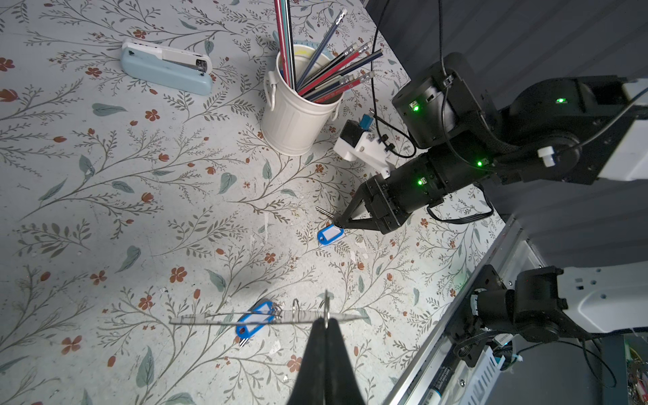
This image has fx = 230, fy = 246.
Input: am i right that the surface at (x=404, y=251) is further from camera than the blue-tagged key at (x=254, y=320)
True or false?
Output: true
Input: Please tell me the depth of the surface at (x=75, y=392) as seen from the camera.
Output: about 7.8 inches
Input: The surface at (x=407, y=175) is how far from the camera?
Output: about 10.7 inches
